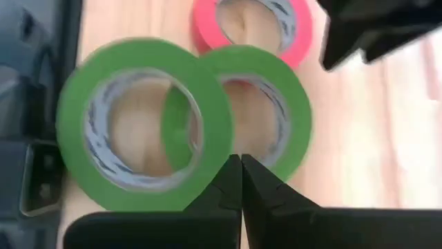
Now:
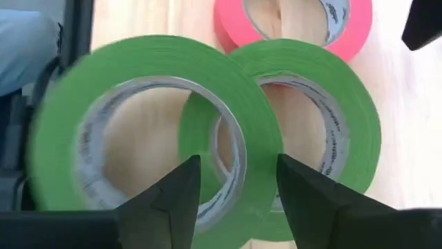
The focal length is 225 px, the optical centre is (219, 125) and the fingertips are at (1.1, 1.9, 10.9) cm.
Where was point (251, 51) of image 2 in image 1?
[219, 55]
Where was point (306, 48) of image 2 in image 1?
[262, 55]
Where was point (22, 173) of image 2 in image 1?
[29, 138]
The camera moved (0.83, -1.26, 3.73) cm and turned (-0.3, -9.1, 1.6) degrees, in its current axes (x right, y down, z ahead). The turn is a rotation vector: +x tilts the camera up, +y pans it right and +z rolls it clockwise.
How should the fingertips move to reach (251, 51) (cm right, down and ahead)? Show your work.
In image 1: (219, 55)
Lens distortion: small
Corrected for the turn = (219, 55) rotated by (0.3, 9.1, -1.6) degrees = (253, 52)
Parallax in x = 253 - 251 = 2 px, too small to triangulate
Depth by eye: about 12.8 cm
Right of the camera = (x - centre x) * depth / focal length = (251 - 219) * 12.8 / 225 = 1.8 cm
Down from the camera = (y - centre y) * depth / focal length = (51 - 125) * 12.8 / 225 = -4.2 cm
From the fingertips = (right, down, depth) - fingertips = (1.8, -4.2, 12.8) - (1.1, 1.9, 10.9) = (0.7, -6.1, 1.9) cm
If I closed now, would that point be between the fingertips? no
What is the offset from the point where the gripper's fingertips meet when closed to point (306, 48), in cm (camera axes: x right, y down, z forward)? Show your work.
In image 1: (262, 55)
Lens distortion: small
Corrected for the turn = (262, 55) rotated by (0.3, 9.1, -1.6) degrees = (299, 49)
Parallax in x = 299 - 306 = -7 px, too small to triangulate
Depth by eye: about 12.7 cm
Right of the camera = (x - centre x) * depth / focal length = (306 - 219) * 12.7 / 225 = 4.9 cm
Down from the camera = (y - centre y) * depth / focal length = (48 - 125) * 12.7 / 225 = -4.3 cm
From the fingertips = (right, down, depth) - fingertips = (4.9, -4.3, 12.7) - (1.1, 1.9, 10.9) = (3.8, -6.2, 1.8) cm
If I closed now, would that point be between the fingertips? no
